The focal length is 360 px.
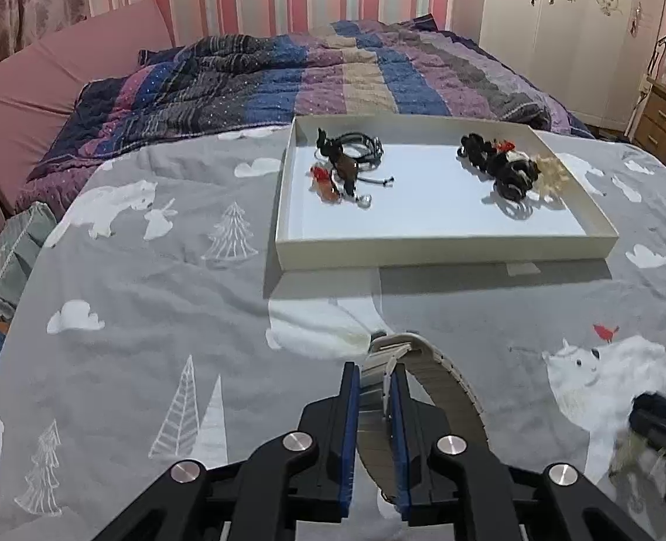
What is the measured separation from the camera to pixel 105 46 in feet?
4.892

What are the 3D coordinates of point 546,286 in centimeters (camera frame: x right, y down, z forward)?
(19.0, 1.3, 28.3)

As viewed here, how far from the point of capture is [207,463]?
197 millimetres

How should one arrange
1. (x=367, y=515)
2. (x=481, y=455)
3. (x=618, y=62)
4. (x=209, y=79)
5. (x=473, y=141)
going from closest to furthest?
1. (x=481, y=455)
2. (x=367, y=515)
3. (x=473, y=141)
4. (x=209, y=79)
5. (x=618, y=62)

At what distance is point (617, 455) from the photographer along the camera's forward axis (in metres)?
0.173

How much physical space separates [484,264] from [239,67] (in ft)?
5.156

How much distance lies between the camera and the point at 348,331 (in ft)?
0.863

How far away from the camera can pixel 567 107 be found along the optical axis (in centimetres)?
216.7

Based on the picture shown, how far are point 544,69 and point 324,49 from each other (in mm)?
1630

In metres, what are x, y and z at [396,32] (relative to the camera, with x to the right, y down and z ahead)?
(0.359, -1.512, 1.912)

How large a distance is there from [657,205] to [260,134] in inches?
23.24

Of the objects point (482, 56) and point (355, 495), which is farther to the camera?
point (482, 56)

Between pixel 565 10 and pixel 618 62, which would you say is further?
pixel 618 62

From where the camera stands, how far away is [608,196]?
14.95 inches

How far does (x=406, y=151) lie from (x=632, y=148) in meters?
0.500

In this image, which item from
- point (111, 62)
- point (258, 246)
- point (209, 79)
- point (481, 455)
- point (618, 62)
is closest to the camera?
point (481, 455)

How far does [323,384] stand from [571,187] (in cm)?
35.9

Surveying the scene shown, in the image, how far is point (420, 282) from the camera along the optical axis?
11.46 inches

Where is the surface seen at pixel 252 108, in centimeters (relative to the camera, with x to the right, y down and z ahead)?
(-27.8, -53.7, 110.0)

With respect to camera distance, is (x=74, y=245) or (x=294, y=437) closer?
(x=294, y=437)

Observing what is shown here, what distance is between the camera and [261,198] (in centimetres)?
37.7

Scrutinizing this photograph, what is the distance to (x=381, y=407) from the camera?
116 millimetres

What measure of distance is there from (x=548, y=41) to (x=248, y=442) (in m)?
2.777
